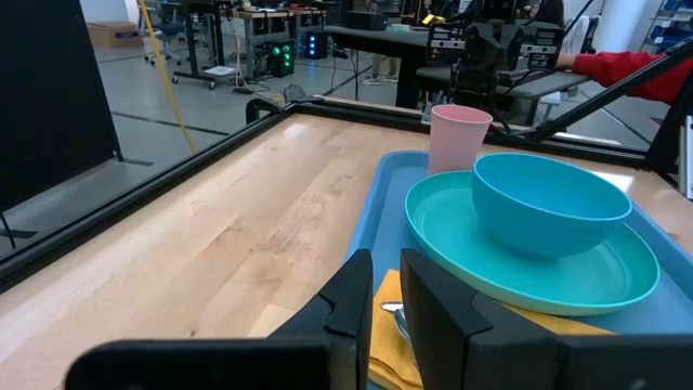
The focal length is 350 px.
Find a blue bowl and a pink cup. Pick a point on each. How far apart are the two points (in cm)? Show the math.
Blue bowl: at (547, 187), depth ~ 40.2 cm
Pink cup: at (460, 122), depth ~ 44.8 cm
Gap across the image ~ 12.0 cm
Depth gap = 44.8 - 40.2 = 4.6 cm
Distance = sqrt(gap across the image**2 + depth gap**2) = sqrt(12.0**2 + 4.6**2) = 12.9 cm
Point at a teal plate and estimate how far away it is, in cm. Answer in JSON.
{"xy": [590, 283], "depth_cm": 34.8}
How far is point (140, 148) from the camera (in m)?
2.842
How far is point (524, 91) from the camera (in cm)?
93.8
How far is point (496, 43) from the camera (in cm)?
46.8
